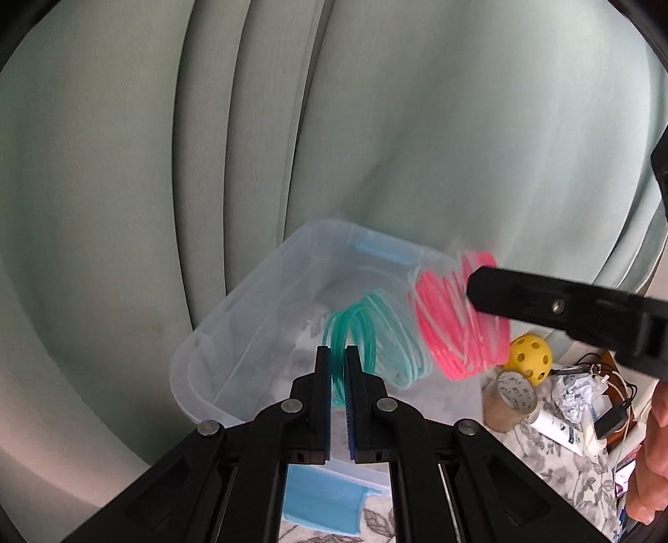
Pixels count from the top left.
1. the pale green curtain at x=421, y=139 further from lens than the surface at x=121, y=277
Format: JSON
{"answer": true}
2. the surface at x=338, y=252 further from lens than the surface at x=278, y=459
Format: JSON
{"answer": true}
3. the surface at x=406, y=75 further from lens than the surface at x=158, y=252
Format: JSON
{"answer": true}
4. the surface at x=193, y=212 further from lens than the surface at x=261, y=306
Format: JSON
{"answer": false}
